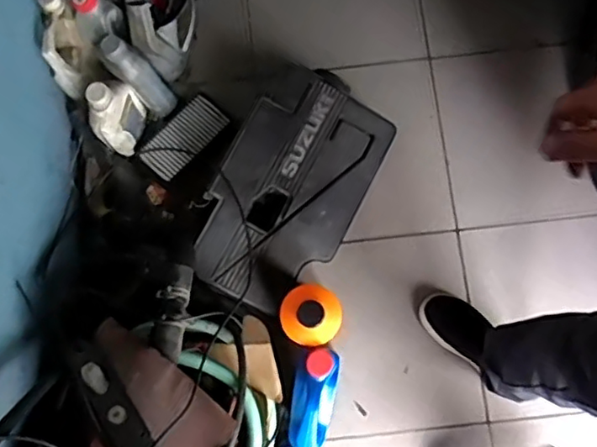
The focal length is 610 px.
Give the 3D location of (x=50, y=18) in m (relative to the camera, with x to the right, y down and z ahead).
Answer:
(-0.472, -0.392, 1.162)

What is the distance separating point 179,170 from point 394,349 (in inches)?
22.98

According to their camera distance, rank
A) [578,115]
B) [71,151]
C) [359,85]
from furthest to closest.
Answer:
[359,85] → [71,151] → [578,115]

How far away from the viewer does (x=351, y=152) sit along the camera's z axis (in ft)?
4.22

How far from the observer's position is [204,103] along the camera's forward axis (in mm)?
1333

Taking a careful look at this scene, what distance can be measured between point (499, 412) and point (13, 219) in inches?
39.60

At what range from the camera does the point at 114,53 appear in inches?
45.44

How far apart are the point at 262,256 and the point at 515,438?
638mm

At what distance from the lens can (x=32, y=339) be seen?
3.159ft

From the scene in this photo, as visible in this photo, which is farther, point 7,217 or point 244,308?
point 244,308

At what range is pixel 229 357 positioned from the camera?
1.06m

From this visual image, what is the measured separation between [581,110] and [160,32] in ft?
3.12

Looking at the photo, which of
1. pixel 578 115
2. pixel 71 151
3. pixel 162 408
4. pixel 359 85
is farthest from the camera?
pixel 359 85

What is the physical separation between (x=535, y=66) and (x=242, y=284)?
0.85 metres

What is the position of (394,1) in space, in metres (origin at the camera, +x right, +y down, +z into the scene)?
(0.275, -0.635, 1.739)

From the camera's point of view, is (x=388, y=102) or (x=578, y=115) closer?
(x=578, y=115)

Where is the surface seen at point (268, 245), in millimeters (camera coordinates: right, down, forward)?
(-60, 44, 1217)

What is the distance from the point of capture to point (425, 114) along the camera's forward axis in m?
1.38

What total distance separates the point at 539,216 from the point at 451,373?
39.8 cm

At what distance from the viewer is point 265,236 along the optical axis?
121.1 cm

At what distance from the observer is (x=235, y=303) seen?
1217 mm

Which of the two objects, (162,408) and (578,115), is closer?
(578,115)

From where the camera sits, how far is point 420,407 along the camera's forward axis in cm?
128.4
